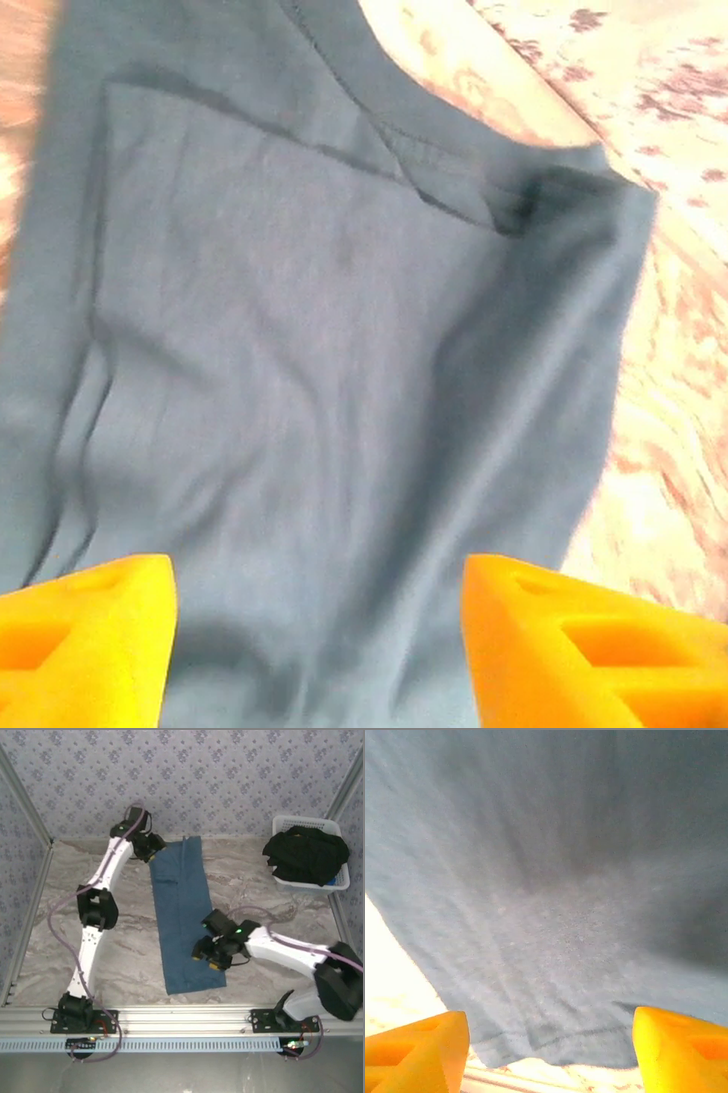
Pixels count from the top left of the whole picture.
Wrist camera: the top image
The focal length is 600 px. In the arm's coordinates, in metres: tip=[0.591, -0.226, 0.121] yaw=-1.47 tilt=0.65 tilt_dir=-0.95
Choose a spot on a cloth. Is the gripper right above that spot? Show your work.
Cloth: at (317, 380)
Spot straight below the gripper: (144, 453)
Offset right in the image: about 0.058 m
Offset up in the image: about 0.015 m
Image right, in the arm's axes = (cos(yaw), sin(yaw)) = (cos(-1.47), sin(-1.47)) = (0.101, -0.995)
Image up, in the arm's axes = (-sin(yaw), cos(yaw)) = (0.995, 0.101)
Move = offset right * image right + offset up * image up = 0.058 * (0.101, -0.995) + 0.015 * (0.995, 0.101) = (0.021, -0.056) m
Target = tip + move = (0.591, -0.226) + (0.021, -0.056) = (0.612, -0.282) m
Length of the move = sqrt(0.021^2 + (-0.056)^2) = 0.060 m
Lined up (within 0.02 m)? 0.060 >= 0.02, so no
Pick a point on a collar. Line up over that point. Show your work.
Collar: at (423, 144)
Spot straight below the gripper: (144, 453)
Offset right in the image: about 0.098 m
Offset up in the image: about 0.093 m
Image right, in the arm's axes = (cos(yaw), sin(yaw)) = (cos(-1.47), sin(-1.47)) = (0.101, -0.995)
Image up, in the arm's axes = (-sin(yaw), cos(yaw)) = (0.995, 0.101)
Move = offset right * image right + offset up * image up = 0.098 * (0.101, -0.995) + 0.093 * (0.995, 0.101) = (0.102, -0.088) m
Target = tip + move = (0.591, -0.226) + (0.102, -0.088) = (0.693, -0.314) m
Length of the move = sqrt(0.102^2 + (-0.088)^2) = 0.135 m
Lined up already (within 0.02 m)? 0.135 >= 0.02, so no
